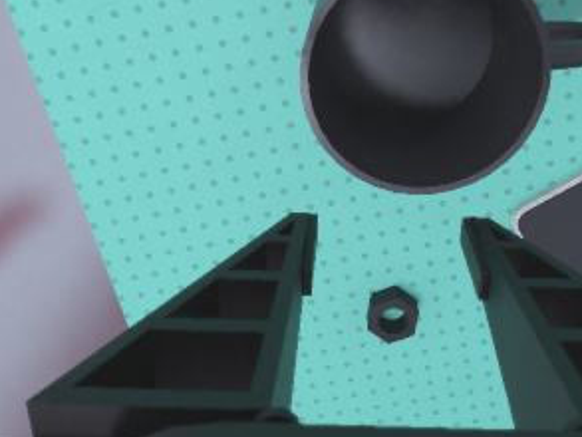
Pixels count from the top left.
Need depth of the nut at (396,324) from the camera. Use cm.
Estimated at 35.2cm.
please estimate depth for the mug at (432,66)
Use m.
Looks like 0.289m.
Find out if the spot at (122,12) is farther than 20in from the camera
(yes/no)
no
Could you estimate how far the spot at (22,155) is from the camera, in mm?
Roughly 1342mm.
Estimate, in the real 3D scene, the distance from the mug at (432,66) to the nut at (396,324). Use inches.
Just about 5.7in.
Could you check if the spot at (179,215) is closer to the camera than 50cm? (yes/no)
yes
